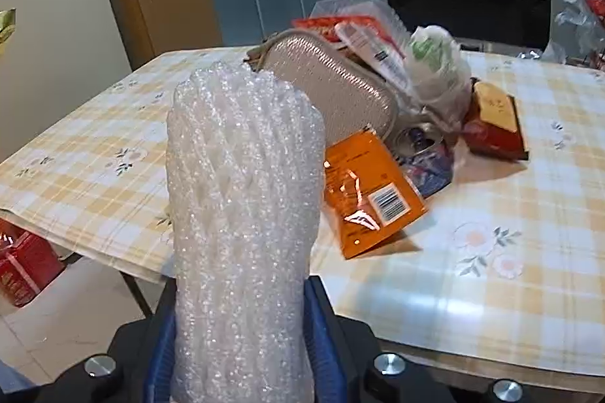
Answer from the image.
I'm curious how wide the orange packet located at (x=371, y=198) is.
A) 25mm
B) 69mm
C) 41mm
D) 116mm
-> B)
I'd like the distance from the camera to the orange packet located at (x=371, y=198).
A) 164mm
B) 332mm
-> B)
